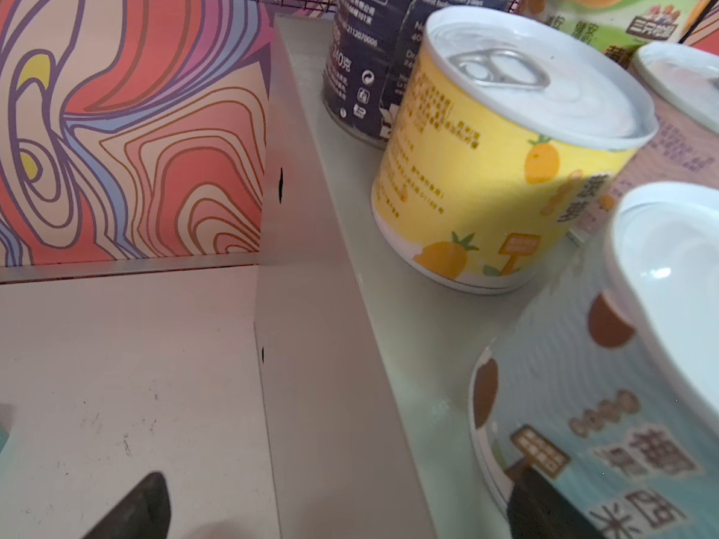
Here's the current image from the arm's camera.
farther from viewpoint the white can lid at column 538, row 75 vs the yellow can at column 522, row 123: The white can lid.
